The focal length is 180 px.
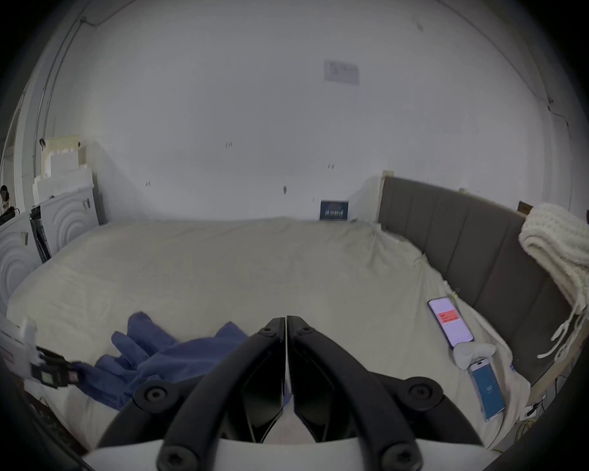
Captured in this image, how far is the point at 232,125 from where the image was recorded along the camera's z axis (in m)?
0.938

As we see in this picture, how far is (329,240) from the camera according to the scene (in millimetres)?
798

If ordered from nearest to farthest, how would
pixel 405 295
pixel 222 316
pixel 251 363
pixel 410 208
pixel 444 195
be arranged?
pixel 251 363 < pixel 222 316 < pixel 405 295 < pixel 444 195 < pixel 410 208

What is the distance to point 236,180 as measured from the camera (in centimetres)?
106.0

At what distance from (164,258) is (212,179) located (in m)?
0.631

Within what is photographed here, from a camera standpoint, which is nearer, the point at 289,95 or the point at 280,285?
the point at 280,285

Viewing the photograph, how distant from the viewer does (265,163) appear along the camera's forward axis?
1032 millimetres

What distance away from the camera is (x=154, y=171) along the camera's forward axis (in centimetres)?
99.1

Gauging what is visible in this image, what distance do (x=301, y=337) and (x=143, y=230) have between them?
1.186 metres

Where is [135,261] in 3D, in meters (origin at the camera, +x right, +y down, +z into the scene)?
(-0.622, 0.099, 0.544)

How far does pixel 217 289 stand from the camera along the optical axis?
470 mm

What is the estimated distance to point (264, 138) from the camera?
980mm

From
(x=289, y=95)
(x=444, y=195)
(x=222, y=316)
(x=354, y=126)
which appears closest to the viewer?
(x=222, y=316)

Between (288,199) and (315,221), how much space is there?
0.223 m

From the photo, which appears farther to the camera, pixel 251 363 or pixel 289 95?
pixel 289 95

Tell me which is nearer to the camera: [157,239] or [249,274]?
[249,274]

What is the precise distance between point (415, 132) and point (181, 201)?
1.662 m

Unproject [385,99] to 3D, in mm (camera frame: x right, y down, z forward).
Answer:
(591, -873, 889)

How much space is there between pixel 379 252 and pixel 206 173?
105.6 cm

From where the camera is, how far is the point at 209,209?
1112 mm

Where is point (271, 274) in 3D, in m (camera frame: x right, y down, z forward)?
(-0.071, 0.119, 0.553)

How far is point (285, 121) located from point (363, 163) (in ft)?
1.763

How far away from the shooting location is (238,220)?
112.4 cm
